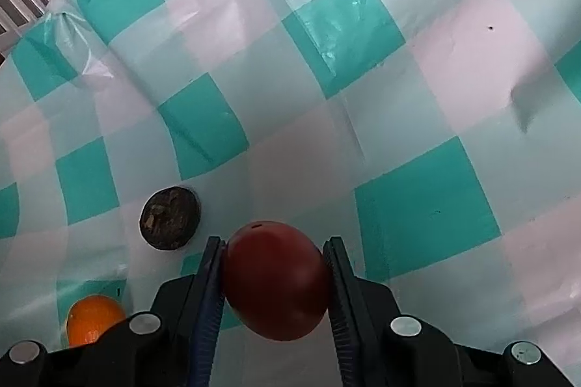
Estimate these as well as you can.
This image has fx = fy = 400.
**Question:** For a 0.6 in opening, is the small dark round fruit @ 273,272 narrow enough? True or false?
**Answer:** False.

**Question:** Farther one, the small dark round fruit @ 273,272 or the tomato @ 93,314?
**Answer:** The tomato.

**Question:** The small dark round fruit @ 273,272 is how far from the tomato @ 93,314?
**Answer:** Approx. 15.5 cm.

